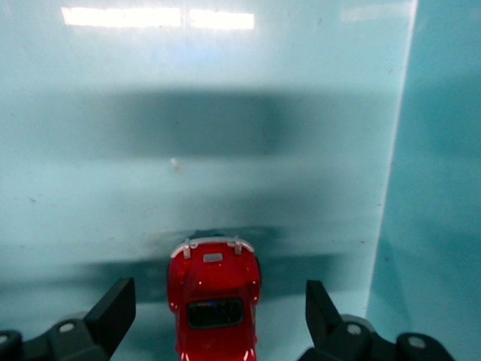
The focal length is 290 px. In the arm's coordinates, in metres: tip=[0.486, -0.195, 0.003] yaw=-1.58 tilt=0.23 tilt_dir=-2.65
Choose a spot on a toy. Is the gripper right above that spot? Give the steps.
Toy: at (214, 271)
Where the gripper would land: (223, 287)
Offset right in the picture: about -0.004 m
Offset up in the picture: about 0.027 m
Picture right, in the arm's axes = (cos(yaw), sin(yaw)) = (cos(-1.58), sin(-1.58)) = (-0.009, -1.000)
Picture up, in the arm's axes = (-sin(yaw), cos(yaw)) = (1.000, -0.009)
Move = offset right * picture right + offset up * picture up = -0.004 * (-0.009, -1.000) + 0.027 * (1.000, -0.009) = (0.027, 0.004) m
New position = tip + move = (0.486, -0.195) + (0.027, 0.004) = (0.513, -0.191) m
Length of the move = sqrt(0.027^2 + 0.004^2) = 0.027 m
Lined up (within 0.02 m)? 0.027 >= 0.02, so no
